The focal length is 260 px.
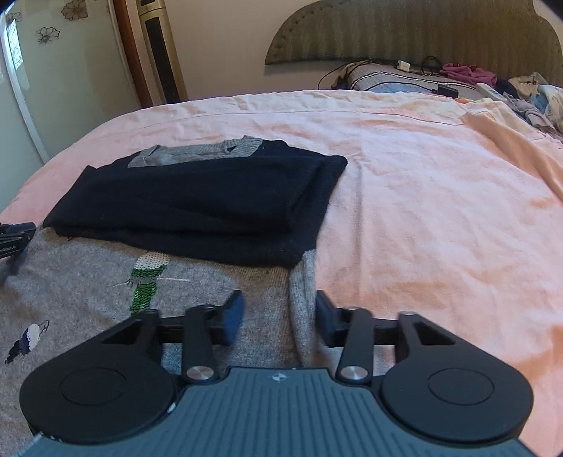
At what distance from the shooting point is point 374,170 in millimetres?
243

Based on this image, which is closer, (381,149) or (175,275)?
(175,275)

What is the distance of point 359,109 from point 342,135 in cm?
11.8

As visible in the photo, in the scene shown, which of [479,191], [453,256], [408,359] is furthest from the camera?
[479,191]

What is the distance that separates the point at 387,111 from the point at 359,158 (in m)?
0.17

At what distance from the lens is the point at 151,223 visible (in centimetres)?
21.8

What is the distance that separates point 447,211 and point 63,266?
0.37 metres

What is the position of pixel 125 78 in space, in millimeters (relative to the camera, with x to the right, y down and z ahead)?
(-866, -887, 1100)

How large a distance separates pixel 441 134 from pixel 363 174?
176 millimetres

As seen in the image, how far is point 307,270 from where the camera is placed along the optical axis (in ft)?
0.53

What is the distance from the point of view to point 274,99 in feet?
1.57

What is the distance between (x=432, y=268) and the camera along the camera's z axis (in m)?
0.15

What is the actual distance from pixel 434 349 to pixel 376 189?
0.597ft

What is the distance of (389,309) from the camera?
13.8 cm

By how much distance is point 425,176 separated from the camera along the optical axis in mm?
227

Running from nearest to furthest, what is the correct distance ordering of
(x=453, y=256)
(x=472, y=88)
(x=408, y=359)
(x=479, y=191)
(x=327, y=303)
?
(x=408, y=359)
(x=327, y=303)
(x=453, y=256)
(x=479, y=191)
(x=472, y=88)

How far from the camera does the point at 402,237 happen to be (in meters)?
0.17

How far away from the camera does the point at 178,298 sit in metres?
0.17

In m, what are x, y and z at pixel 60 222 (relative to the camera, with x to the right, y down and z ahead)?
(-0.272, -0.015, 0.243)

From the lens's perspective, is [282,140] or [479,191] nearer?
[479,191]

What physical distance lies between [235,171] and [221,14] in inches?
47.47

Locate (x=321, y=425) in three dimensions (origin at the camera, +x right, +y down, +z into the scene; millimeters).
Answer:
(8, 38, 41)

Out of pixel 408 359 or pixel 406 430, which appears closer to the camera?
pixel 406 430
